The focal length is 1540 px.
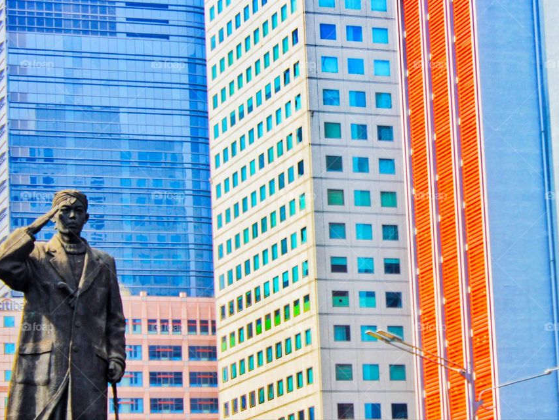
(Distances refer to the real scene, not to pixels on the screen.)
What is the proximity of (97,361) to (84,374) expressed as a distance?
0.37 metres

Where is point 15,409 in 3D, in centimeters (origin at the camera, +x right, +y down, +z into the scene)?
(-444, 335, 2591)

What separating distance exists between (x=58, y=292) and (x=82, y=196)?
1.79 m

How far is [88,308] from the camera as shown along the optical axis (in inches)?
1046

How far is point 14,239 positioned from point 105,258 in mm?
1784

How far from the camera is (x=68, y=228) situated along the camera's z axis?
26782 millimetres

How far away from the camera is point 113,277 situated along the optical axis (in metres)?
27.0

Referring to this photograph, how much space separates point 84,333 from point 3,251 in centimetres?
197

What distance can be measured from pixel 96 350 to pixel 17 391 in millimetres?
1502

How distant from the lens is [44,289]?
86.8 ft

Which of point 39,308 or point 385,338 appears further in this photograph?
point 385,338

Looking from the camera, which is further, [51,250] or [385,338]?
[385,338]

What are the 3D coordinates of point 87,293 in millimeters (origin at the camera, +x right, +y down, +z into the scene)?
(-3315, 1443, 26593)

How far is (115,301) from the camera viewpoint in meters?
27.0

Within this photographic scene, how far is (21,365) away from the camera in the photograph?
1027 inches

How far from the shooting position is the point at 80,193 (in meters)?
26.9

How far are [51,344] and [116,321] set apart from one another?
135 centimetres

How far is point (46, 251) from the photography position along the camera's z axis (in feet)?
87.8

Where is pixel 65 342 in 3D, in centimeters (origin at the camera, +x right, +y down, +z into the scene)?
(-363, 226, 2619)

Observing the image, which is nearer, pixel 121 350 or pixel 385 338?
pixel 121 350

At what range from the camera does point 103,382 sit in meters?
26.5
